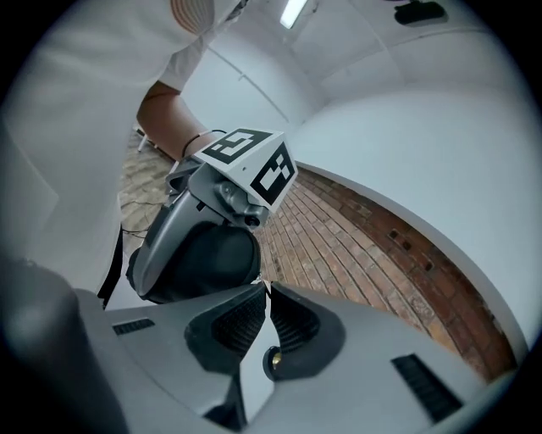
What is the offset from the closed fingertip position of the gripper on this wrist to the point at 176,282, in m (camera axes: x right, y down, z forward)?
(-0.088, 0.012, -0.001)

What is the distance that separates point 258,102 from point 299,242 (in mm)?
2495

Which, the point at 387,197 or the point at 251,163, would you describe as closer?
the point at 251,163

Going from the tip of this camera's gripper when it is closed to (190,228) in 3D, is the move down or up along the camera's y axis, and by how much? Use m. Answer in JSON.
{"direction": "up", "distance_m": 0.043}

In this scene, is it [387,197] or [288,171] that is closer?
[288,171]

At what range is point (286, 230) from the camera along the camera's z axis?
0.92m

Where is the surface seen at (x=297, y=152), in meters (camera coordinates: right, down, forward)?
(0.317, -0.761, 1.357)

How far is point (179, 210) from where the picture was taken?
10.4cm

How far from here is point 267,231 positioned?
42.71 inches

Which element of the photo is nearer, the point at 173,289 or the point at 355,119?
the point at 173,289

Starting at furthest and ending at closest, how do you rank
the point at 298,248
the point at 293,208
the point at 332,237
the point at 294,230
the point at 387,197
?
1. the point at 293,208
2. the point at 294,230
3. the point at 298,248
4. the point at 332,237
5. the point at 387,197

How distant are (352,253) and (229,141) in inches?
24.12

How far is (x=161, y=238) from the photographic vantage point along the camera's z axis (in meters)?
0.10

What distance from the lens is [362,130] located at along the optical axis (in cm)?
71.7

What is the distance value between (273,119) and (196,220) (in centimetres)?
265.0

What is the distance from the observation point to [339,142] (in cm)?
84.5

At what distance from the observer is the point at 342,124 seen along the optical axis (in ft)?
3.26

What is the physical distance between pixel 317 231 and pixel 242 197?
678mm

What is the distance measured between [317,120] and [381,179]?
5.935 feet

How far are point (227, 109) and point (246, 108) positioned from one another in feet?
1.09

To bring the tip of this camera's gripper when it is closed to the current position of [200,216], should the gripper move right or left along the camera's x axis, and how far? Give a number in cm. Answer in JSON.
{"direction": "left", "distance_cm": 6.0}

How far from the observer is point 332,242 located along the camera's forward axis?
2.012 feet

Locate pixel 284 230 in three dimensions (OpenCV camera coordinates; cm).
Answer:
(11.0, 9.3, 93.3)

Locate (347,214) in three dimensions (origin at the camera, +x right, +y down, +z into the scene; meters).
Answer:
(0.424, -0.019, 0.638)

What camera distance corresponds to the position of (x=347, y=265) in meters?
0.49

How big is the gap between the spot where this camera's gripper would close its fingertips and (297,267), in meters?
0.62

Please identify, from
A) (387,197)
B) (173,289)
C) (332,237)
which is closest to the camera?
(173,289)
